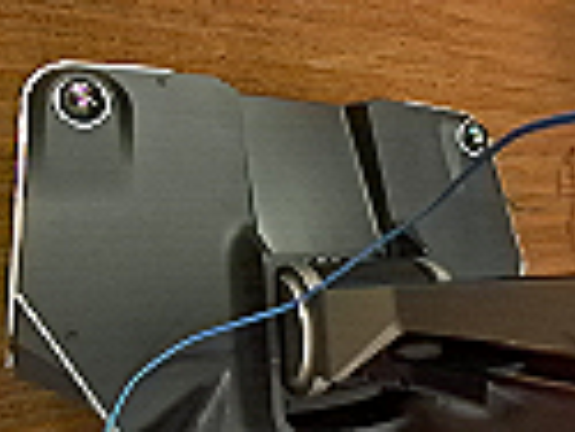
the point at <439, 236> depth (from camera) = 58.3 cm
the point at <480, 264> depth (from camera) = 60.2 cm
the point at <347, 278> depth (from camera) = 38.6 cm
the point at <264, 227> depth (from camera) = 49.5 cm
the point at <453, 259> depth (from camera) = 58.3 cm
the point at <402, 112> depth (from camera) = 62.6 cm
